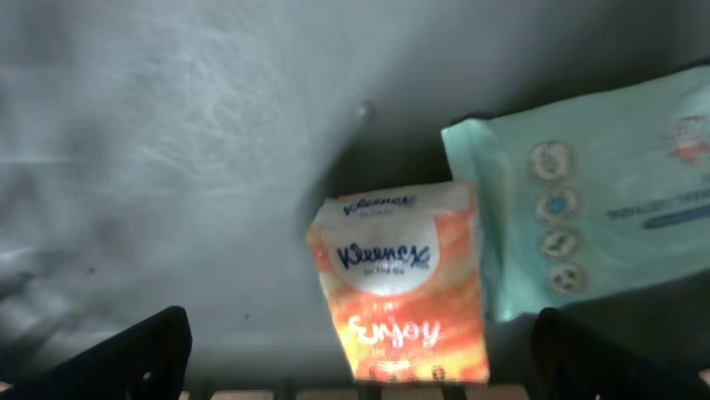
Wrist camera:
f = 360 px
Q1. In terms of depth, which comes first from the camera: pixel <582, 310> or pixel <509, 32>?
A1. pixel <509, 32>

Q2. Please report the distance between the lens and pixel <89, 78>. Roughly is fine. Write numbers in words.
A2. five inches

Q3. distance camera pixel <37, 163>
Roughly is fine. Write numbers in words.
A3. five inches

Q4. What's the depth of pixel <325, 257> in this frame? Roughly is fine. Write numbers in words.
A4. five inches

Q5. Please tell me the depth of pixel <499, 270> as seen from the camera. Roughly is fine. Write numbers in words.
A5. five inches

Q6. depth from camera for pixel <536, 46>
Roughly is fine. Write numbers in words.
A6. five inches

Q7. Between pixel <536, 46> and pixel <499, 270>, how far is it? Roughly is fine. Write numbers in words.
A7. three inches

